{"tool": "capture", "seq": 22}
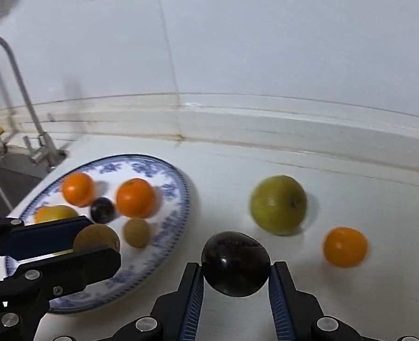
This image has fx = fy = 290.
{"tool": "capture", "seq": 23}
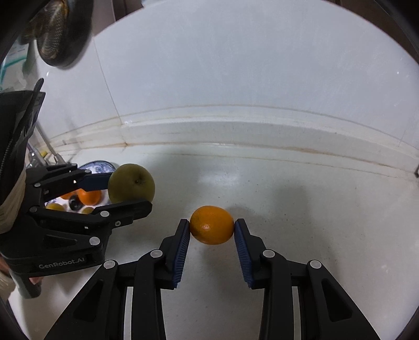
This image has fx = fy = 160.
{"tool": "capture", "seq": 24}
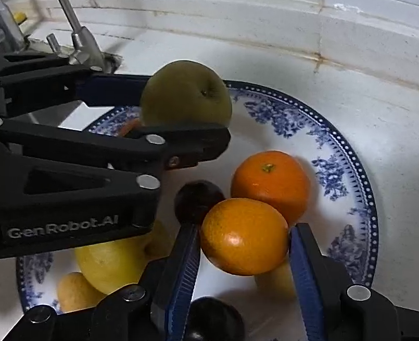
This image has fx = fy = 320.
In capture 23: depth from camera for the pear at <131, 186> The depth is 12.8 cm.
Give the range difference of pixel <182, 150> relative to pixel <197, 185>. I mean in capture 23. Around 5.4 cm deeper.
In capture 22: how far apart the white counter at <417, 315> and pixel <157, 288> About 20.3 cm apart.
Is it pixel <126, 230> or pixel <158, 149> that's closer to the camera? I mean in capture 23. That's pixel <126, 230>.
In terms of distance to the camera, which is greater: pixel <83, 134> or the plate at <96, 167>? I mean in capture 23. Farther: pixel <83, 134>
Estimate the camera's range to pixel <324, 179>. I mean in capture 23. About 18.5 cm.
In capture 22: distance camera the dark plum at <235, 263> Roughly 10.9 cm.
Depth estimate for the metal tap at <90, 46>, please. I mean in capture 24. 30.1 cm.
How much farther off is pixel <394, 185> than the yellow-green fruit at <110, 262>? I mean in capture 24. Approximately 3.3 cm.
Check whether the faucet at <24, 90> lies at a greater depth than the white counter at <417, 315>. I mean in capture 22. Yes
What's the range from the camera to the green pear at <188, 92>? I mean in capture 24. 15.0 cm from the camera.
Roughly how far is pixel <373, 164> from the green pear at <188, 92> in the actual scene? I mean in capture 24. Roughly 11.9 cm in a straight line.
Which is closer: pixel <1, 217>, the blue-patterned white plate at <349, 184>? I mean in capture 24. Pixel <1, 217> is nearer.
